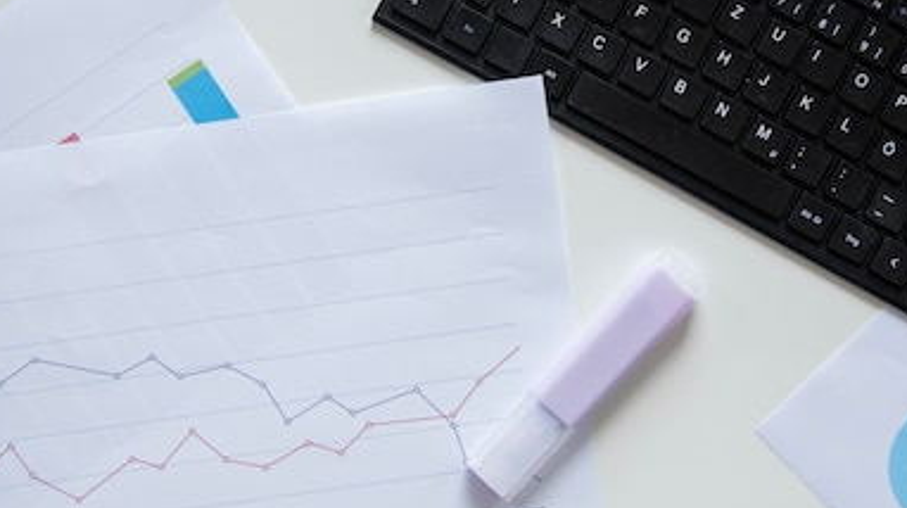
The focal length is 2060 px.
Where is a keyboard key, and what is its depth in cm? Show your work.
Location: (680, 148)
Opposite edges: (573, 86), (787, 207)
Span in the image = √((787 − 573)² + (207 − 86)²) = 246 px
Real span ≈ 9.9 cm
Distance from the camera = focal length × real span ÷ span in the image = 2060 × 9.9 ÷ 246 = 82.9 cm
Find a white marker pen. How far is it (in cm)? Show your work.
Location: (582, 381)
Opposite edges: (485, 483), (680, 271)
Span in the image = √((680 − 485)² + (483 − 271)²) = 288 px
Real span ≈ 11.6 cm
Distance from the camera = focal length × real span ÷ span in the image = 2060 × 11.6 ÷ 288 = 83.0 cm
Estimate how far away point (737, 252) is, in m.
0.84
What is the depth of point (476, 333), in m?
0.84
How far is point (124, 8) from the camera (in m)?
0.85
